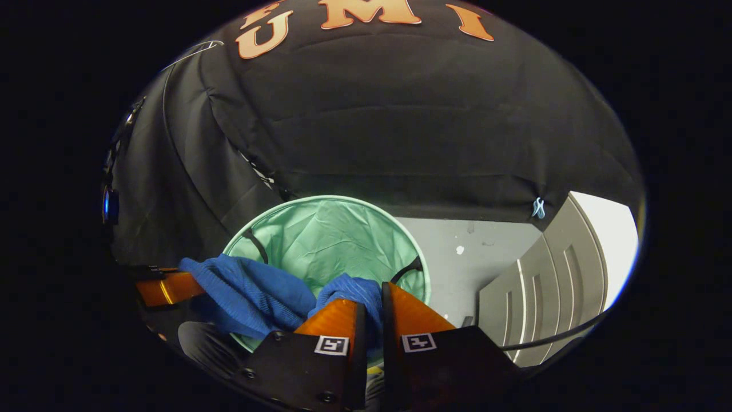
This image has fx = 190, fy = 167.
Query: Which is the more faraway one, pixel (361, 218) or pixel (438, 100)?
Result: Pixel (438, 100) is the more distant one.
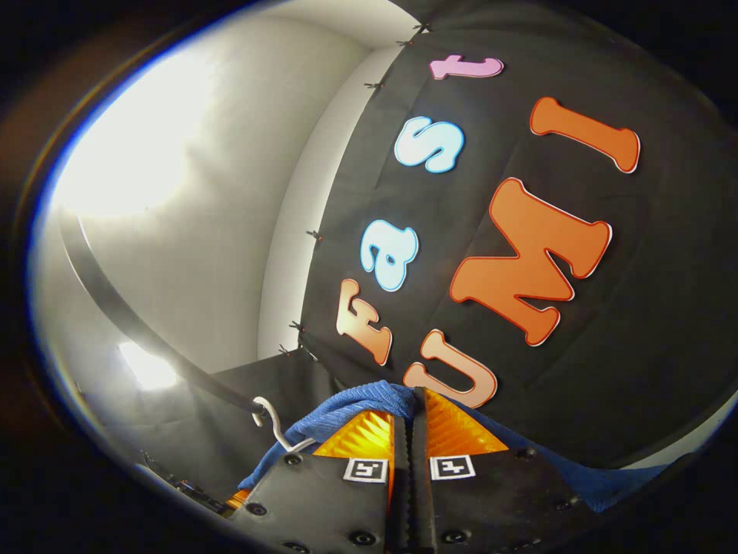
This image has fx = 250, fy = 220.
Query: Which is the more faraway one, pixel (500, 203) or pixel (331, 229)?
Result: Pixel (331, 229) is the more distant one.
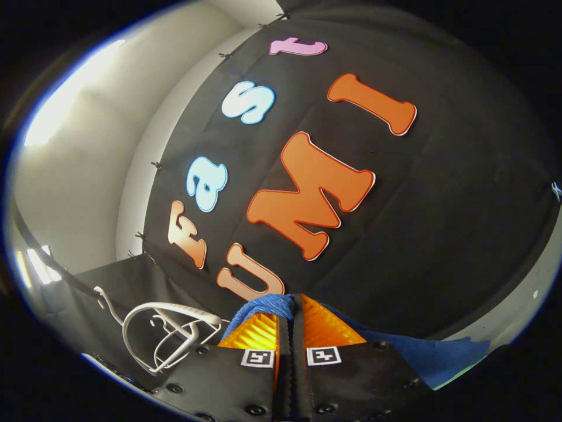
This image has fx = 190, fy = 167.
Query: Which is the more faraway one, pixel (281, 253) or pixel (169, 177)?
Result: Pixel (169, 177) is the more distant one.
